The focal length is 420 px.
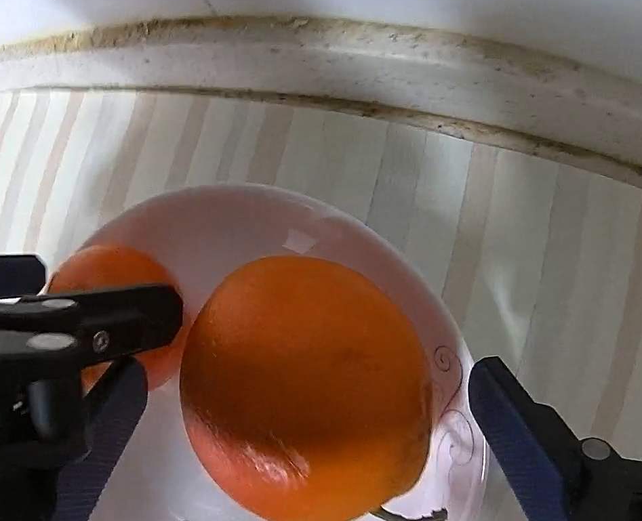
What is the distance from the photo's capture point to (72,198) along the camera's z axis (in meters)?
0.203

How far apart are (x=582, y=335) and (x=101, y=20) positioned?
24.9 centimetres

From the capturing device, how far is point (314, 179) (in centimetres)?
17.3

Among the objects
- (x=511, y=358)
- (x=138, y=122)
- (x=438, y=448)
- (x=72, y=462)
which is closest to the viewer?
(x=72, y=462)

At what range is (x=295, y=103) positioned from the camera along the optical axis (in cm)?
17.7

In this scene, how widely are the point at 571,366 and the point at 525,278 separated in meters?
0.041

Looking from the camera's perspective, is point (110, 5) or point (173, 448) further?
point (173, 448)

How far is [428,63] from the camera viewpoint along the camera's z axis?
0.125 meters

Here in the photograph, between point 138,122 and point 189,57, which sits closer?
point 189,57

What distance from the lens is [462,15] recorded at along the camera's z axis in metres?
0.109

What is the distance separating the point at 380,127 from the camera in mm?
169

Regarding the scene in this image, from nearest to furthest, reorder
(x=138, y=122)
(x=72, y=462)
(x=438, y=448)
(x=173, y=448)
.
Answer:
1. (x=72, y=462)
2. (x=438, y=448)
3. (x=173, y=448)
4. (x=138, y=122)

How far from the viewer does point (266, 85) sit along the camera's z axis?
16.8 cm

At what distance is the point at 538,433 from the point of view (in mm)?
72

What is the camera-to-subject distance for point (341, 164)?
0.562 ft

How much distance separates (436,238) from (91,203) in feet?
0.570

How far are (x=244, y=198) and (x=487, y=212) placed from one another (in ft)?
0.309

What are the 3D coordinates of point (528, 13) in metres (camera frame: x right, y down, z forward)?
(0.062, -0.072, 0.096)

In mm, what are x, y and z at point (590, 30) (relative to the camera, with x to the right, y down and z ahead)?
(81, -67, 91)

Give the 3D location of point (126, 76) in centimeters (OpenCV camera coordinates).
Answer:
(-9.9, -9.4, 18.3)

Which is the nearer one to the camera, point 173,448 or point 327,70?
point 327,70

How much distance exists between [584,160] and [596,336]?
0.072m

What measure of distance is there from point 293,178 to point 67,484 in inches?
5.62
